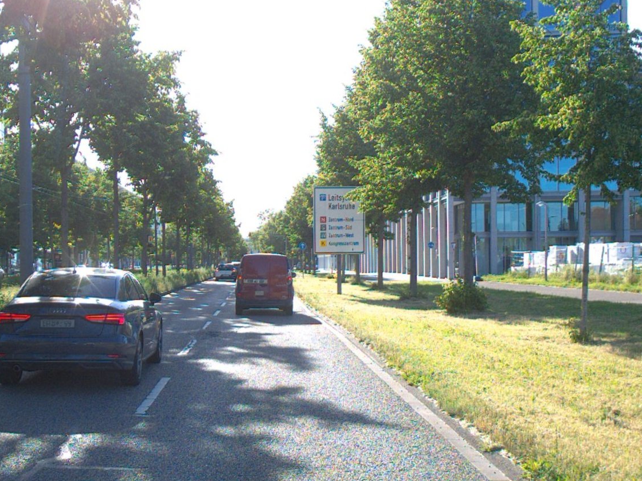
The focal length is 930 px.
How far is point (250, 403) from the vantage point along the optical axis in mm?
9800

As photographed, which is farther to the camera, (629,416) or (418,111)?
(418,111)

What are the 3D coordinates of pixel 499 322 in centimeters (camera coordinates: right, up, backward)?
(443, -195, -2320)

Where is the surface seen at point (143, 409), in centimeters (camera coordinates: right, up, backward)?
(-182, -165, -937)

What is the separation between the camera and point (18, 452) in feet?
23.7

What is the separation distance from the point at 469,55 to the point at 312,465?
70.9 ft

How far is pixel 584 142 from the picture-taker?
16.9 meters

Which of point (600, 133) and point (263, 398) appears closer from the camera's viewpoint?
point (263, 398)

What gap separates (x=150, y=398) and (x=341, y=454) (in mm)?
3416

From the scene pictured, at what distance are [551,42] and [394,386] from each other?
9136mm

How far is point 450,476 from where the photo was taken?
21.9 ft

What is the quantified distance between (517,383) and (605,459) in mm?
4091

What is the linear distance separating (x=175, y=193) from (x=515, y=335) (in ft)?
128

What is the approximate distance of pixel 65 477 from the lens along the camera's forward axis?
6.40 m

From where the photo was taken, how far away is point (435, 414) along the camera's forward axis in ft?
30.5

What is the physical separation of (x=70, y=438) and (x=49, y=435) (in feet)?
0.88

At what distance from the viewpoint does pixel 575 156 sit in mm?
18562

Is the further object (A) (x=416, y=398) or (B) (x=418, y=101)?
(B) (x=418, y=101)

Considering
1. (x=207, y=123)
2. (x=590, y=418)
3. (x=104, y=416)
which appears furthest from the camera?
(x=207, y=123)

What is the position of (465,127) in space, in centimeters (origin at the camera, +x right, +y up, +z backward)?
(397, 295, -2577)

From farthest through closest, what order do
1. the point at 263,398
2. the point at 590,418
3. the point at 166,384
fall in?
the point at 166,384
the point at 263,398
the point at 590,418

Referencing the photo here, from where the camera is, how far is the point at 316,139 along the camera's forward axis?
1894 inches

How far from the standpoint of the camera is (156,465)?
682 cm
